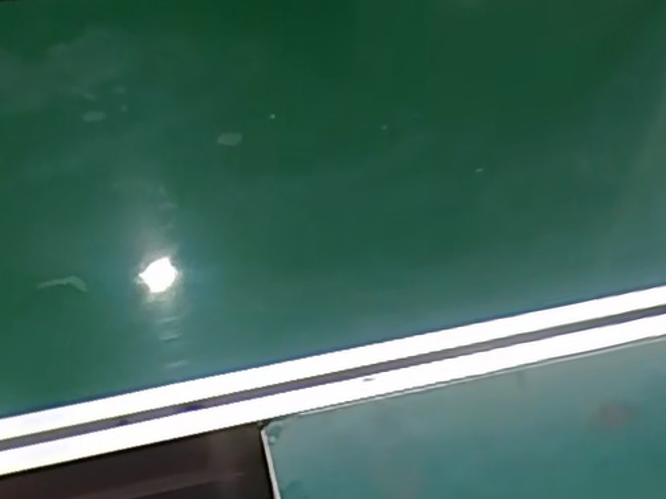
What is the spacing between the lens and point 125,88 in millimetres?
764

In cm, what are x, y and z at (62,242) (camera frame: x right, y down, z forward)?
(-29.3, -0.8, 90.1)

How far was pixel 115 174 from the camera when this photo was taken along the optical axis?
0.802m

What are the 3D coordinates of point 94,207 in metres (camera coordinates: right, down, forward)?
(-0.247, -0.044, 0.858)

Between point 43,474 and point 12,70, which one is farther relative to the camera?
point 12,70

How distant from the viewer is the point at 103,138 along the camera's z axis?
0.772 metres

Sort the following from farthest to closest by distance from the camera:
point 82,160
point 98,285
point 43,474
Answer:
1. point 98,285
2. point 82,160
3. point 43,474

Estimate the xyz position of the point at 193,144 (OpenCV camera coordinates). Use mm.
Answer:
(-130, -97, 770)

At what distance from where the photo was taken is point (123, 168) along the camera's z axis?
31.33 inches

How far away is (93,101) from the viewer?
778mm

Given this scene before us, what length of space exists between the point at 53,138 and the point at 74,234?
130 mm

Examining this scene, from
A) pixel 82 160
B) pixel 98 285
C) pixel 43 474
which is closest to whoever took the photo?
pixel 43 474

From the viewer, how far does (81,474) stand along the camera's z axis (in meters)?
0.404

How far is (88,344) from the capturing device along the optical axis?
100.1 centimetres

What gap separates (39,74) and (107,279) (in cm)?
25.2

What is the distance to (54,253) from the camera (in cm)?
91.2

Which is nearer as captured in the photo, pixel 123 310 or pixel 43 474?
pixel 43 474

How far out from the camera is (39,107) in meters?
0.787

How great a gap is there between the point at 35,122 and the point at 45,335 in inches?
12.18

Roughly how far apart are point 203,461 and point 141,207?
488 millimetres

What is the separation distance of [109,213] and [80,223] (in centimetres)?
3.7

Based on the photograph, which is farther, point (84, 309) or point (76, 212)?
point (84, 309)
